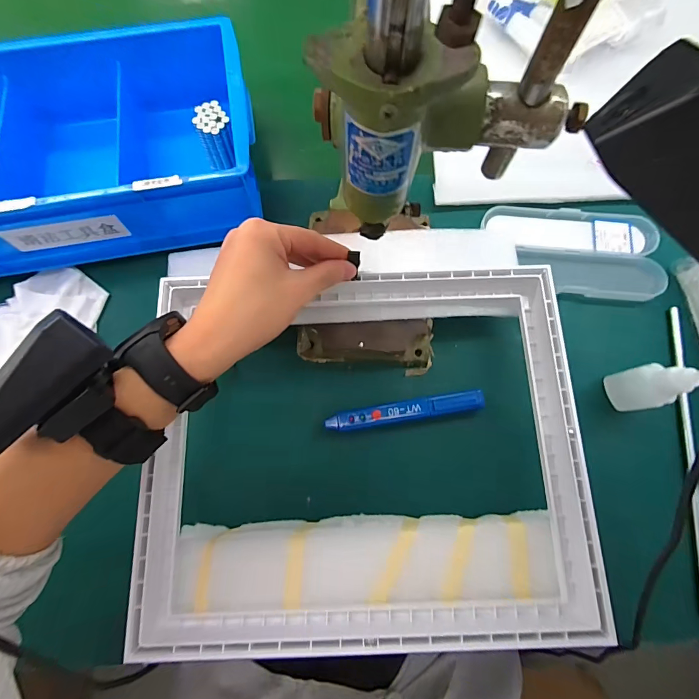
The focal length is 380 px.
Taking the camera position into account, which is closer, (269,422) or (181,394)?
(181,394)

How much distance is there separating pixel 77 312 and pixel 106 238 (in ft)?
0.258

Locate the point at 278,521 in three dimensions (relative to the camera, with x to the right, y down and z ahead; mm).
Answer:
(-61, 149, 330)

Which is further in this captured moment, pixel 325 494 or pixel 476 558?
pixel 325 494

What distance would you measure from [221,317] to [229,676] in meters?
0.398

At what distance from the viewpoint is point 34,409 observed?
0.185 meters

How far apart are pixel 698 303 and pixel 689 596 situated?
259 mm

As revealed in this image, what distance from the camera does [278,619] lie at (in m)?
0.275

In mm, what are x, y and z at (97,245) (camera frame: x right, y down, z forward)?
(-240, -99, 364)

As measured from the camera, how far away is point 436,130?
191mm

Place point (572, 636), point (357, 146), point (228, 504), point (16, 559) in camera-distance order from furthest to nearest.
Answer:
point (228, 504), point (572, 636), point (16, 559), point (357, 146)

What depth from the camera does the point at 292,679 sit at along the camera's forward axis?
0.386 meters

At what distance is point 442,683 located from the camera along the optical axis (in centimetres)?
41.4

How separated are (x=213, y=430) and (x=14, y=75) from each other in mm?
400

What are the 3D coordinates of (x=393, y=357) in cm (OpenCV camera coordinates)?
(4.1, 0.7, 35.4)

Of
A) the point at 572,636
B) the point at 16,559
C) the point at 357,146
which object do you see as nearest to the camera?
the point at 357,146

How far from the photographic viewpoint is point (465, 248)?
0.354m

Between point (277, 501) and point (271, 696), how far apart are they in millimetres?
216

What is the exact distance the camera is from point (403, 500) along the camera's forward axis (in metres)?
0.332

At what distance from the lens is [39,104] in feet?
1.302

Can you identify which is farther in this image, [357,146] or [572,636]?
[572,636]

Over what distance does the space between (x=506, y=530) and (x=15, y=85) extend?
0.613 metres

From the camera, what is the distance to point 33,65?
375mm
